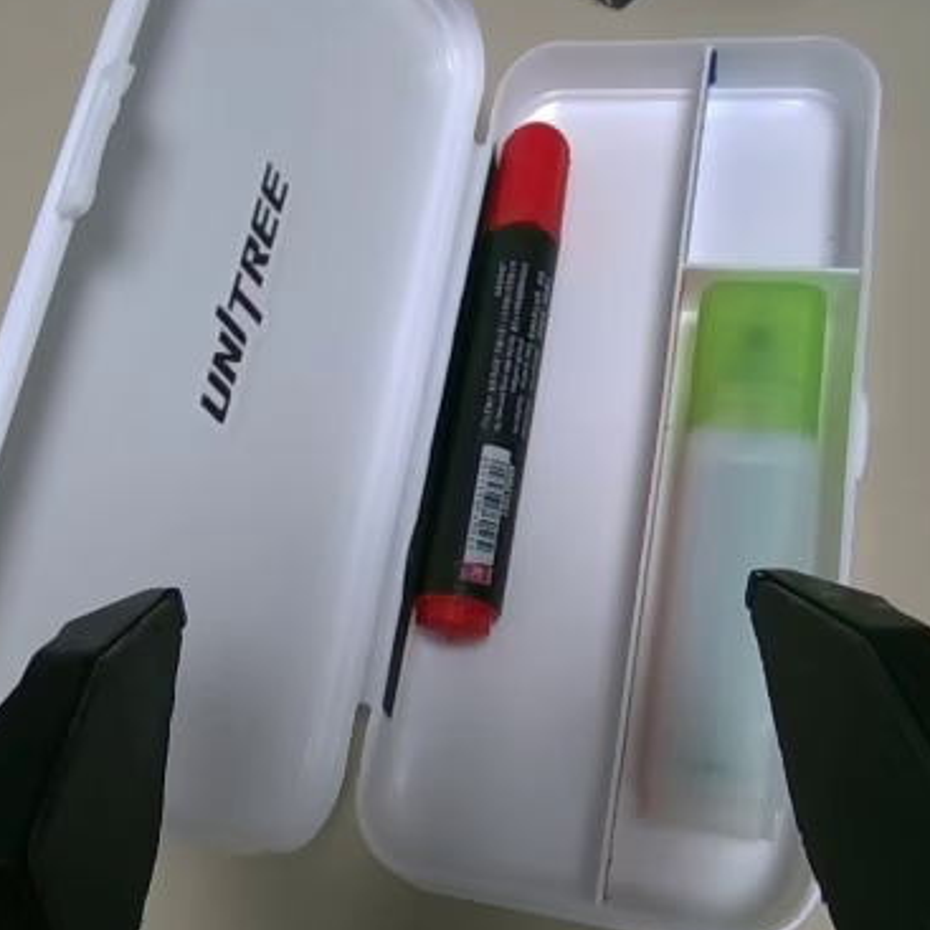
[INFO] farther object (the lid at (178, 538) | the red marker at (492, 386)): red marker
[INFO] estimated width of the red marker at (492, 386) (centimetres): 2
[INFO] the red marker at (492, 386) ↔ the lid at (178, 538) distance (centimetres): 8
